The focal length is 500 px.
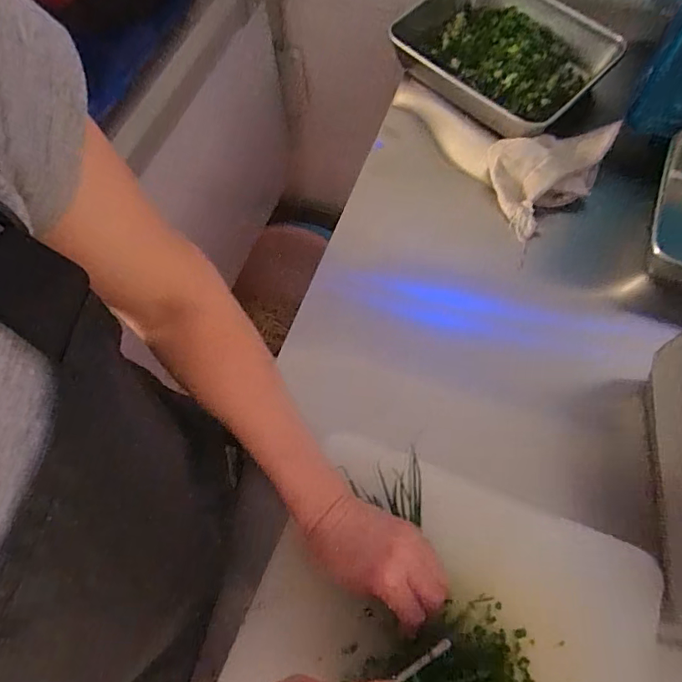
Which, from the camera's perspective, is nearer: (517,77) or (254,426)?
(254,426)

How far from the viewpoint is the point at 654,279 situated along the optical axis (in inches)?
21.84

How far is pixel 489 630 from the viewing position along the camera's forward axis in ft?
1.34

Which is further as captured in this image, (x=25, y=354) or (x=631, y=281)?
(x=631, y=281)

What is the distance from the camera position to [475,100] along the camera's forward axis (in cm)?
62.9

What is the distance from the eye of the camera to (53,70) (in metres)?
0.20

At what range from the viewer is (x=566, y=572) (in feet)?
1.38

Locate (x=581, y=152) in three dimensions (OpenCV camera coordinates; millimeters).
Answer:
(288, -226, 597)

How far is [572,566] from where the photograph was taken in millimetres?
424

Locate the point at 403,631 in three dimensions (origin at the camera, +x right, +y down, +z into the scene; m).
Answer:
(0.051, 0.238, 0.408)

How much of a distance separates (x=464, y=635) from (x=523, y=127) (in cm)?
54.6

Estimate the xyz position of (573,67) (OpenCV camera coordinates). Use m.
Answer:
(0.317, -0.372, 0.678)

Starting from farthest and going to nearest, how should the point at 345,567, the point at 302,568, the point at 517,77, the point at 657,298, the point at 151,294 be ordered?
the point at 517,77, the point at 657,298, the point at 302,568, the point at 345,567, the point at 151,294

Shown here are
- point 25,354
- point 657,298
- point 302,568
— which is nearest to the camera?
point 25,354

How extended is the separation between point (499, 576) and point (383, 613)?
10.3 cm

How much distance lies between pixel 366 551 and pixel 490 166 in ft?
1.53

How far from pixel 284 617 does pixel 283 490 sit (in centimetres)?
11.7

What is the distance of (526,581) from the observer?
1.386 ft

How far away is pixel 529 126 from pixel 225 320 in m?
0.46

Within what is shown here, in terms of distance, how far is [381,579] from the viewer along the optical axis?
1.200 feet

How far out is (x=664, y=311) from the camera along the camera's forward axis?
56.3cm

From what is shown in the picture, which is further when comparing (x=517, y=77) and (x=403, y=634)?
(x=517, y=77)

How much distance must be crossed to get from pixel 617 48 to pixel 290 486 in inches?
25.21
